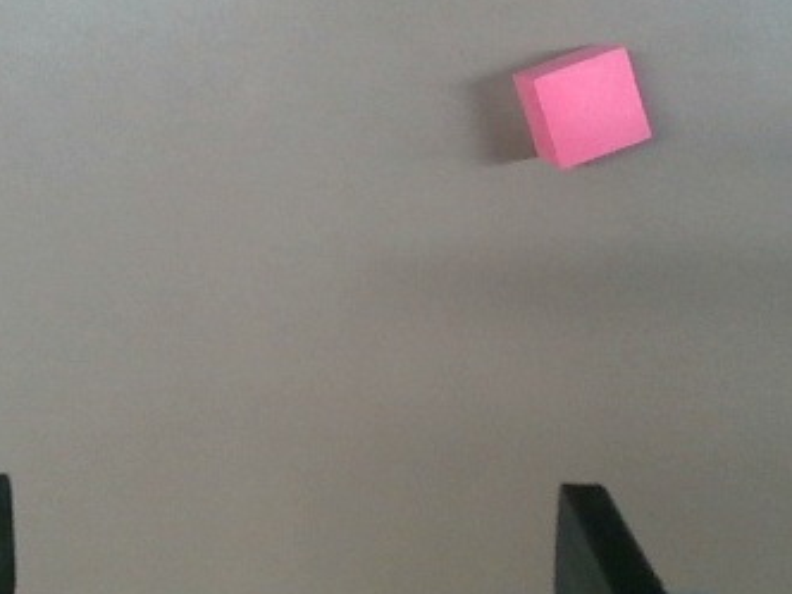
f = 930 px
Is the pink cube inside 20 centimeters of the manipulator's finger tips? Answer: No
